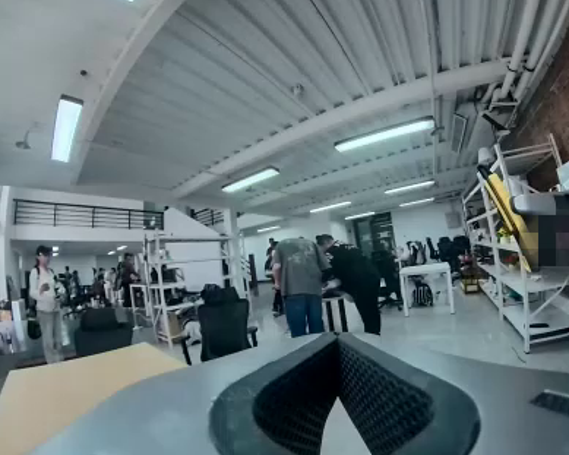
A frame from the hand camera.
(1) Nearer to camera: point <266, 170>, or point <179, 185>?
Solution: point <266, 170>
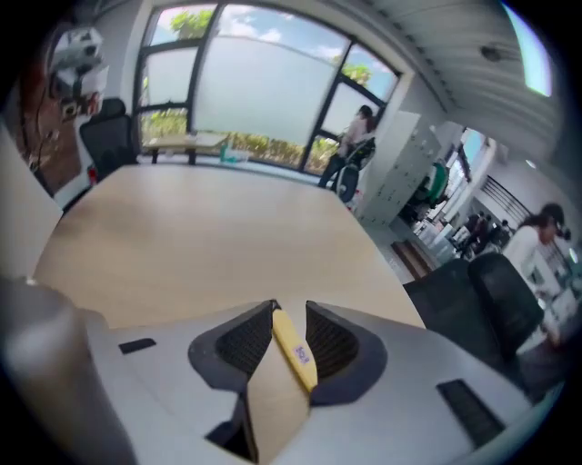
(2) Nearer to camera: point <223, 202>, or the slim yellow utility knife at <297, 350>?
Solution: the slim yellow utility knife at <297, 350>
